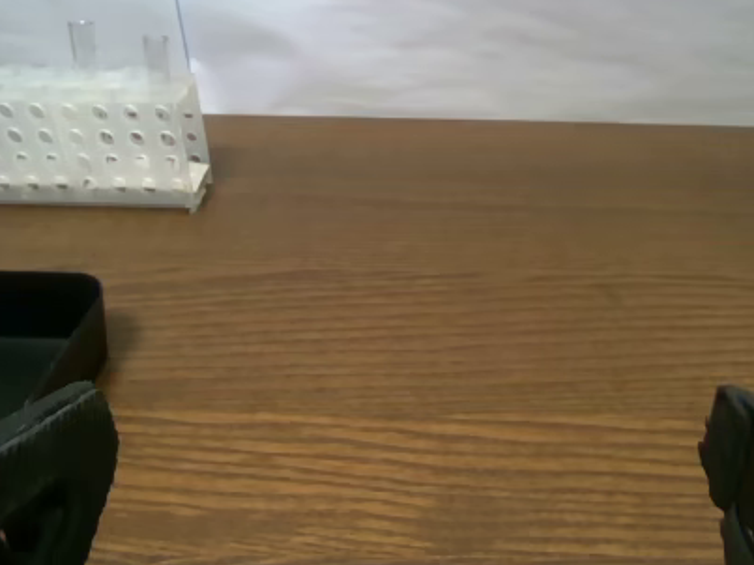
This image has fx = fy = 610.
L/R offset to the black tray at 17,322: 0.229 m to the left.
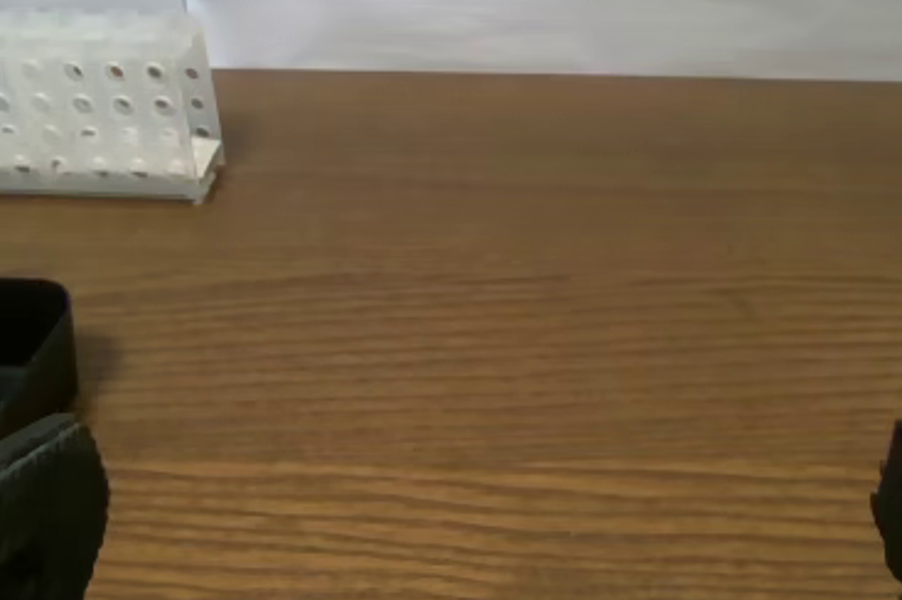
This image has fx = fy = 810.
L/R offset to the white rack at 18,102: 0.276 m to the left.
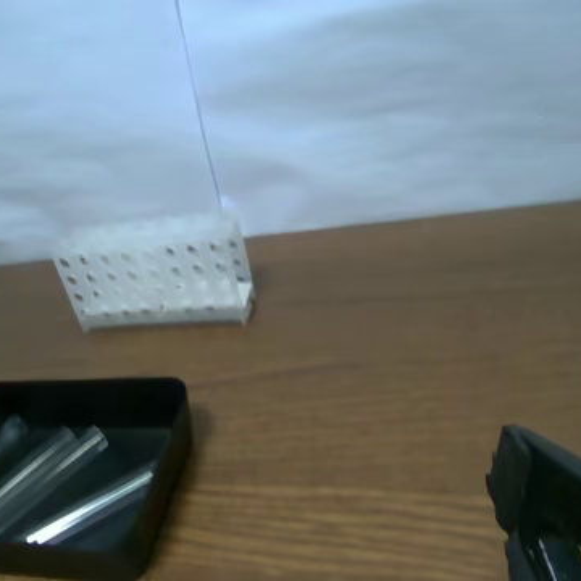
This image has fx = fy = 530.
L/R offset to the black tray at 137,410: 0.084 m to the left.
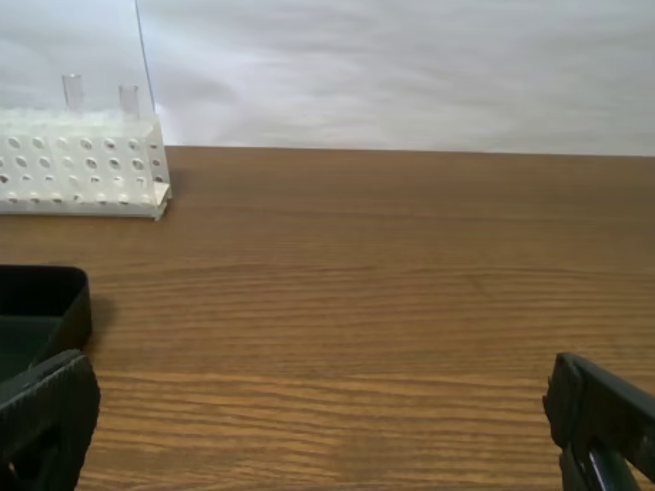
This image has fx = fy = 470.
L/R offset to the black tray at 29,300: 0.223 m to the left.
